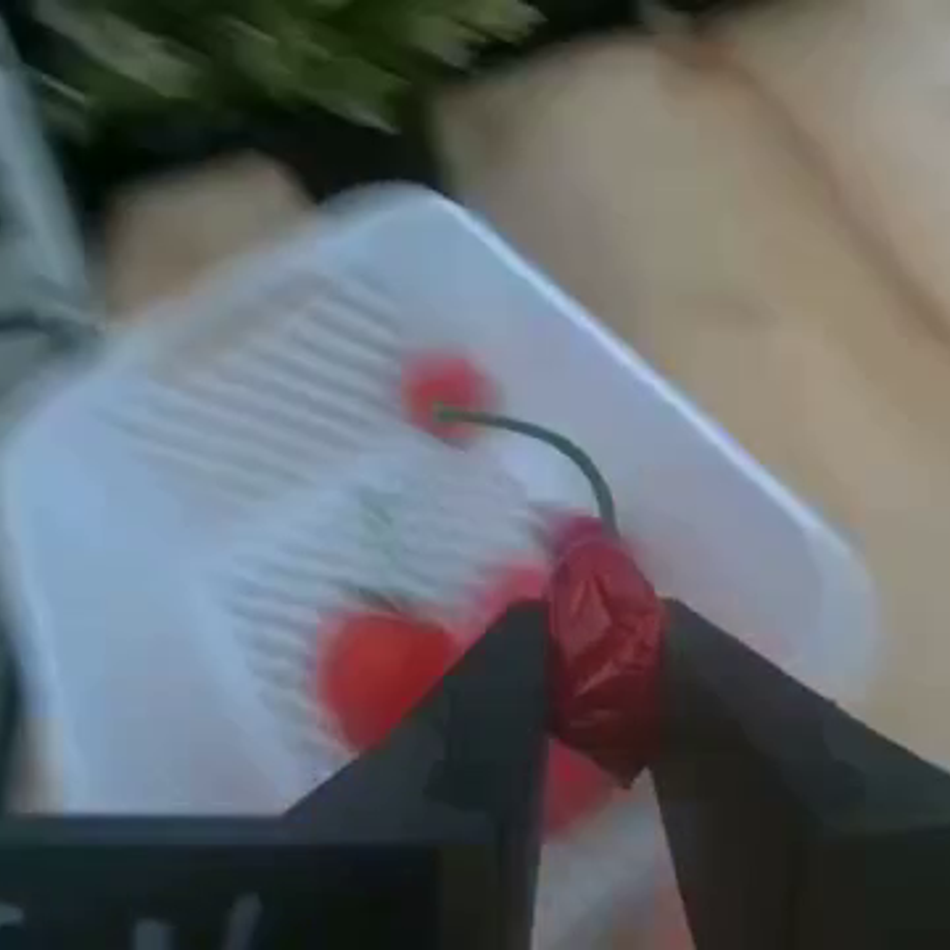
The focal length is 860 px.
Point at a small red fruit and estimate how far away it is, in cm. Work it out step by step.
Pixel: (442, 381)
Opposite edges: (426, 427), (465, 356)
Size in the image = √((465 − 426)² + (427 − 356)²) = 81 px
Real size ≈ 2.9 cm
Depth = focal length × real size / size in the image = 860 × 2.9 / 81 = 30.8 cm
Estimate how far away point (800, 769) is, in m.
0.064
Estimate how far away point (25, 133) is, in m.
0.395
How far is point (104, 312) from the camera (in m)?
0.403
